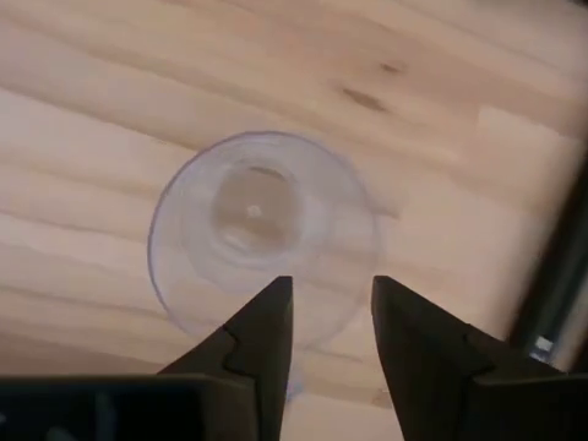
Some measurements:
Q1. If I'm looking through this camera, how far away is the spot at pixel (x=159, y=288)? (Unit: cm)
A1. 20.8 cm, roughly.

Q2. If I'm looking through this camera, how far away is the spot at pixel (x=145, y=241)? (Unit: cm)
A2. 20.3 cm, roughly.

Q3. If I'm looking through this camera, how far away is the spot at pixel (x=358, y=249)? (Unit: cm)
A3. 21.7 cm, roughly.

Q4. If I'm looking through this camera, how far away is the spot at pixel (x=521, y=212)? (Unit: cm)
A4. 22.5 cm, roughly.

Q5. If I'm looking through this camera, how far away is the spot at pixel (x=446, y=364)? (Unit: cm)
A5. 6.5 cm, roughly.

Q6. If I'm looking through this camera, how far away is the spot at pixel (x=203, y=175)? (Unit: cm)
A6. 20.0 cm, roughly.

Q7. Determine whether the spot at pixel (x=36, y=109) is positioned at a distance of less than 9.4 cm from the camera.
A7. no

